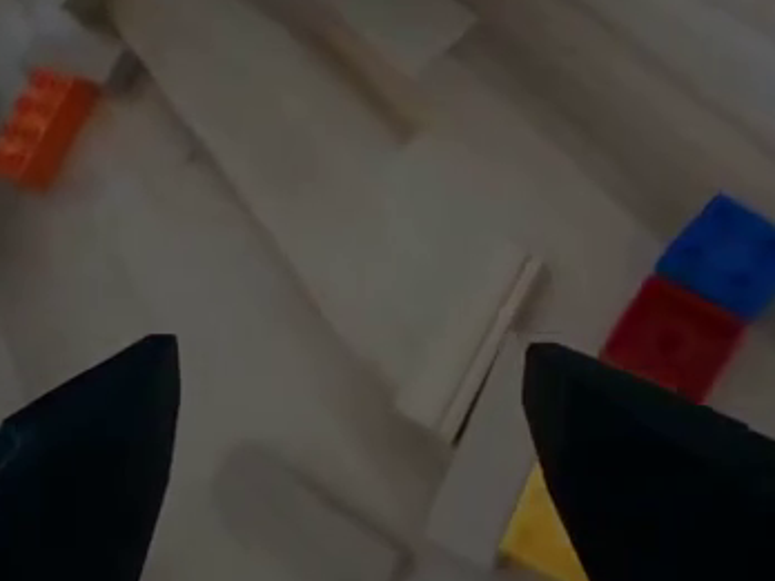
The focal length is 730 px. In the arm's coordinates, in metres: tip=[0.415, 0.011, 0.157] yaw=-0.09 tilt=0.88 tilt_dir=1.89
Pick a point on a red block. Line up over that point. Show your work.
Red block: pixel (673, 339)
Going straight down, the gripper lands at: (533, 477)
Offset right in the picture ~ 0.050 m
Offset up in the picture ~ 0.038 m
Picture right, in the arm's axes = (cos(yaw), sin(yaw)) = (cos(-0.09), sin(-0.09)) = (0.996, -0.090)
Picture up, in the arm's axes = (-sin(yaw), cos(yaw)) = (0.090, 0.996)
Move = offset right * picture right + offset up * picture up = 0.050 * (0.996, -0.090) + 0.038 * (0.090, 0.996) = (0.053, 0.033) m
Goal = tip + move = (0.415, 0.011) + (0.053, 0.033) = (0.468, 0.044) m
Length of the move = sqrt(0.053**2 + 0.033**2) = 0.062 m
Lined up before moving (within 0.02 m)? 0.062 >= 0.02, so no
